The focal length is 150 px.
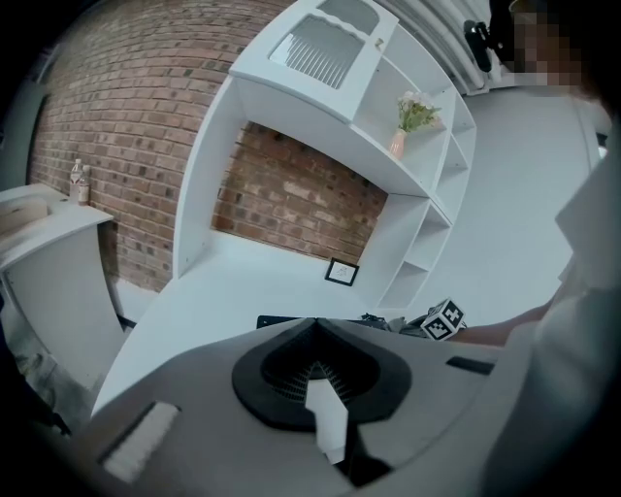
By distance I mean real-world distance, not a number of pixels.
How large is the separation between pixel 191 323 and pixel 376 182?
779mm

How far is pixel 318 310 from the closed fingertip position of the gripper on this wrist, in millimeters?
376

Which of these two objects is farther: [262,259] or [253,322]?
[262,259]

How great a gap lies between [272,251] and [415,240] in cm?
76.5

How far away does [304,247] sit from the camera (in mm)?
720

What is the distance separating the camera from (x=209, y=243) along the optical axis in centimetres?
49.9

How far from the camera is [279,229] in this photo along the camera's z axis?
2.143ft

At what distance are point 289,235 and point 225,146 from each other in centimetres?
43.7

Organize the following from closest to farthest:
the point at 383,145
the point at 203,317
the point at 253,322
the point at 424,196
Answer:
the point at 203,317
the point at 253,322
the point at 424,196
the point at 383,145

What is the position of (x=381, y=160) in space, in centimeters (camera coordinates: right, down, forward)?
(20.5, -26.6, 39.1)

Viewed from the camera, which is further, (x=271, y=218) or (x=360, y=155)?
(x=271, y=218)

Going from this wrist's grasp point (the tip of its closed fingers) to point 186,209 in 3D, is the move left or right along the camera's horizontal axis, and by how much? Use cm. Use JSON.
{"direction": "left", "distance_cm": 30.4}

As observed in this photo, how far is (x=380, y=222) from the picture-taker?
676 mm

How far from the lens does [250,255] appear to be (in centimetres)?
56.9

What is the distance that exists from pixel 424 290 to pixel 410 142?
30.08 inches

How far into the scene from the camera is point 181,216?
260 millimetres

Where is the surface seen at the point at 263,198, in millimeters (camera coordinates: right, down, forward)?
(-216, -205, 583)

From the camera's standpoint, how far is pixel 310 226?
691 millimetres

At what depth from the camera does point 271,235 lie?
2.130 ft

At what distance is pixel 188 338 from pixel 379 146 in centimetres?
61.4

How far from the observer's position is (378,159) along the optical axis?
0.393m

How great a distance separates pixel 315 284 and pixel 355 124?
0.696 metres

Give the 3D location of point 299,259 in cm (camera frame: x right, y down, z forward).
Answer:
(-6.8, 5.5, 64.6)

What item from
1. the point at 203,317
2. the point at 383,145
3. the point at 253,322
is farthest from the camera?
the point at 383,145

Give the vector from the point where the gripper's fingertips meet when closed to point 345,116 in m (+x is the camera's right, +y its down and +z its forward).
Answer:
(0.063, -0.350, 0.156)

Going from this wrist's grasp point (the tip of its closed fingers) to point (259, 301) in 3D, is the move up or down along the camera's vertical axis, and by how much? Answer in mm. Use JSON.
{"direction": "down", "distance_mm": 99}

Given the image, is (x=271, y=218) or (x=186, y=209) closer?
(x=186, y=209)
